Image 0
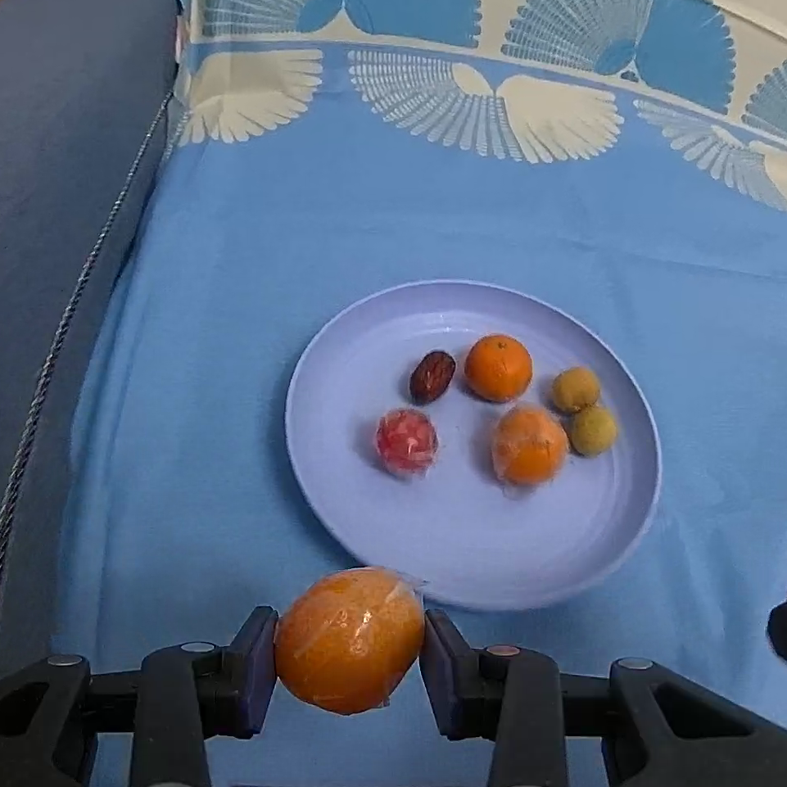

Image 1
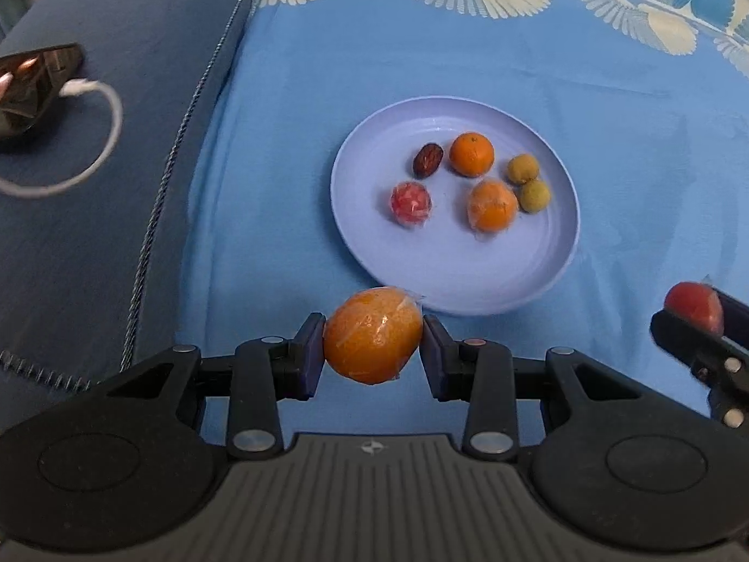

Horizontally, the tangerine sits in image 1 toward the right.
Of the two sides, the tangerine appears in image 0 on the right.
